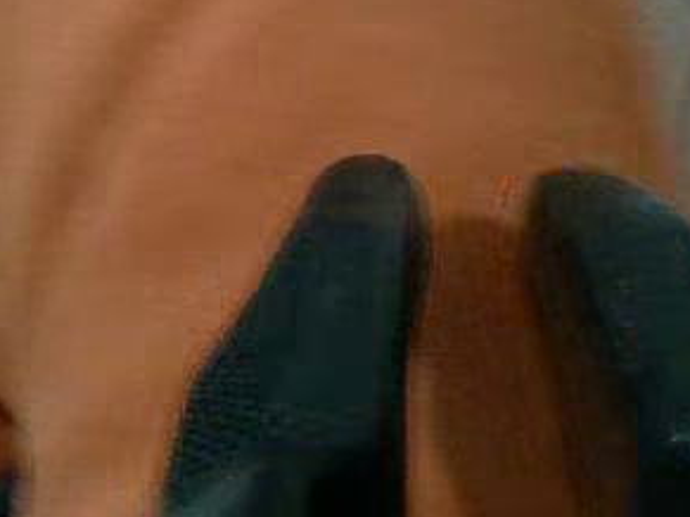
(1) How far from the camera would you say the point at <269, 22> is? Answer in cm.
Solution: 15.0
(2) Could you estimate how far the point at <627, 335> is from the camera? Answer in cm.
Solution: 7.0
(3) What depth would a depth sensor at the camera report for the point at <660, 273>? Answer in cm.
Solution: 7.4
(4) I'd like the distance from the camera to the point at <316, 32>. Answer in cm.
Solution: 14.6
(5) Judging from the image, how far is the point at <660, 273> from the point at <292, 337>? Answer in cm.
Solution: 2.9
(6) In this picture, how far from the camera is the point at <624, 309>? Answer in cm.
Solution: 7.2
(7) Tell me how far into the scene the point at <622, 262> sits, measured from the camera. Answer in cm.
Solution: 7.6
